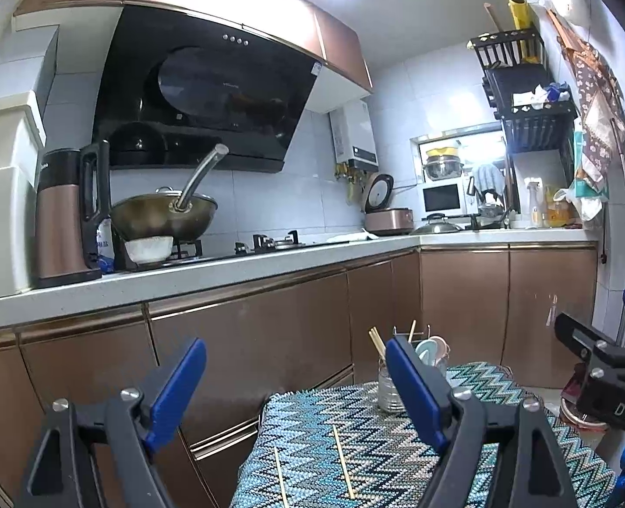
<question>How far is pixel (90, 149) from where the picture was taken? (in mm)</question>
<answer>344mm</answer>
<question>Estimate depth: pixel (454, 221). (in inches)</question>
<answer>61.2in</answer>
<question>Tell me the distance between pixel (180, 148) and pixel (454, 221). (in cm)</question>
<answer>158.1cm</answer>
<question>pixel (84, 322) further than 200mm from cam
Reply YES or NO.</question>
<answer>YES</answer>
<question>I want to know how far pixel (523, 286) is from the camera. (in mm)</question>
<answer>884mm</answer>
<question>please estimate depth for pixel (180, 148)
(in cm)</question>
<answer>89.2cm</answer>
